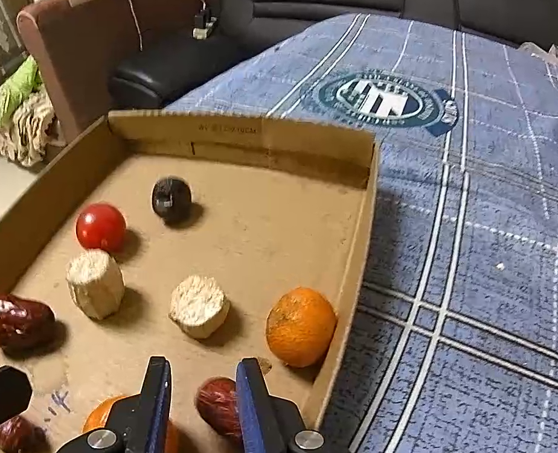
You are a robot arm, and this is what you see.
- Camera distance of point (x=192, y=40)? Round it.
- 138 cm
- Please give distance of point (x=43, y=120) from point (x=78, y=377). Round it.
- 171 cm
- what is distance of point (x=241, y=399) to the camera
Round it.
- 10 cm
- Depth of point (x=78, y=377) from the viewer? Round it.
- 15 cm
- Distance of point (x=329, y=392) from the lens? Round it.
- 11 cm
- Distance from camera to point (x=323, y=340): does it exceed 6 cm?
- yes
